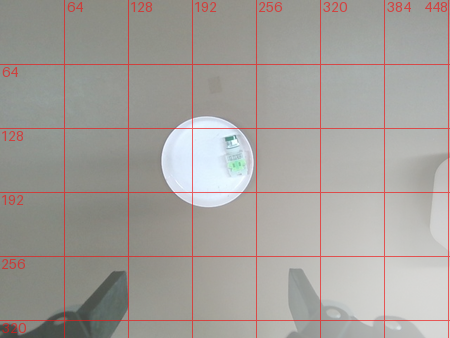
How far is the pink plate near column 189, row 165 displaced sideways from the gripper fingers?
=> 2.7 inches left.
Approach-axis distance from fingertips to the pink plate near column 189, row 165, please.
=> 16.0 inches.
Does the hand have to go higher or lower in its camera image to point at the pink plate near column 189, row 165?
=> Up.
